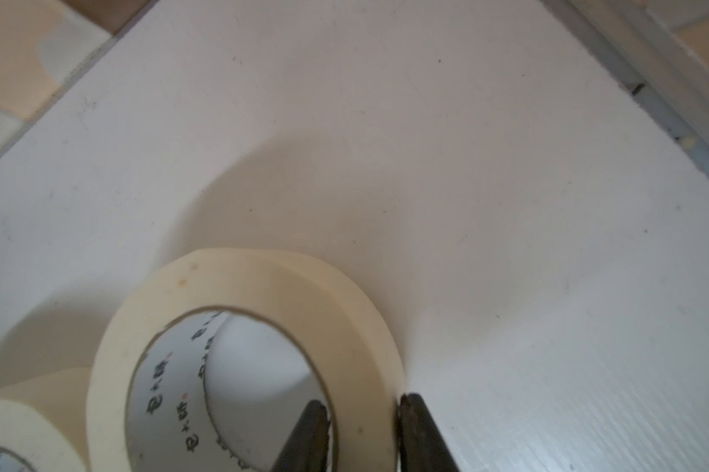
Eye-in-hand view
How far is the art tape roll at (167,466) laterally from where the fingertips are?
left by 0.066 m
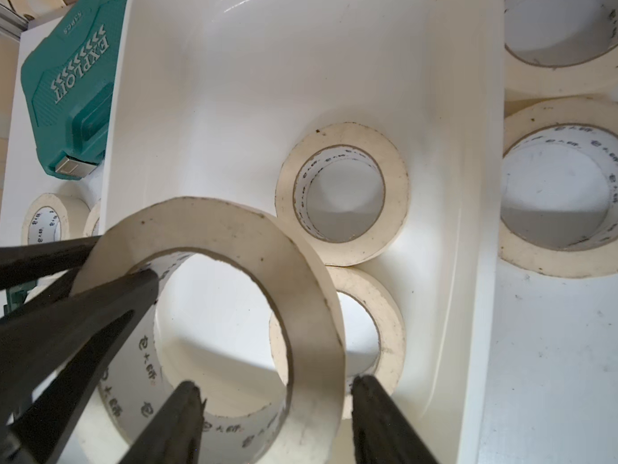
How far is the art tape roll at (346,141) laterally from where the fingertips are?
right by 0.066 m
